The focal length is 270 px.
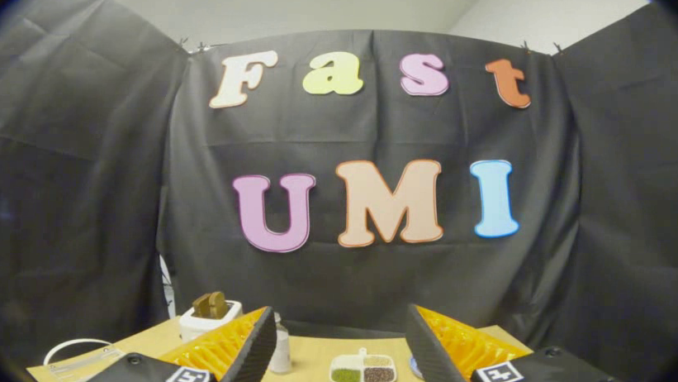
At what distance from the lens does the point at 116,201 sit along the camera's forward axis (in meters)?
0.733

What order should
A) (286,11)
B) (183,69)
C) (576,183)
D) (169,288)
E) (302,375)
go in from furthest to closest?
1. (286,11)
2. (183,69)
3. (169,288)
4. (576,183)
5. (302,375)

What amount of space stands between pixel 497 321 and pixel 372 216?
65.0 centimetres

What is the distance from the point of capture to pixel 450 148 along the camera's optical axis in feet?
2.847

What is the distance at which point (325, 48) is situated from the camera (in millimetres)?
985

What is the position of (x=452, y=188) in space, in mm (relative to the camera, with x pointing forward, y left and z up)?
(844, -378, 11)

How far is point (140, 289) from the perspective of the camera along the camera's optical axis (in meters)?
0.771

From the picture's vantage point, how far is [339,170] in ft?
2.930

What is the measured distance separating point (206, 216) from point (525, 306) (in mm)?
1262

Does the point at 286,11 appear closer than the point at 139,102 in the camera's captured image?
No

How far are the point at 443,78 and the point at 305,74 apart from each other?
53.5 cm

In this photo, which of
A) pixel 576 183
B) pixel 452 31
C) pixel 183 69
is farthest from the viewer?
pixel 452 31

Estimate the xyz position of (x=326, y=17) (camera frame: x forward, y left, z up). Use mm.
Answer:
(1623, 101, 1485)

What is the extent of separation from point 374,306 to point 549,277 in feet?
2.244

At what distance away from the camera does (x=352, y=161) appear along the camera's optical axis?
89.4 cm

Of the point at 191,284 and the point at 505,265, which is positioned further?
the point at 191,284

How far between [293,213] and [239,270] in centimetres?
31.2

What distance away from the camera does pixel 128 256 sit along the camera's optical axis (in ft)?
2.462

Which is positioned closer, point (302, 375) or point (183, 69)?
point (302, 375)

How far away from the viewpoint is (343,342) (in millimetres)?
681

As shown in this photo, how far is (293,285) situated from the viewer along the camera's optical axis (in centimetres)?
85.3

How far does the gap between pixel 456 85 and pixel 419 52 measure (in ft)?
0.728

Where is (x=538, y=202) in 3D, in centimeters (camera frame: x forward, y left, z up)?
(78.0, -71.6, -3.9)
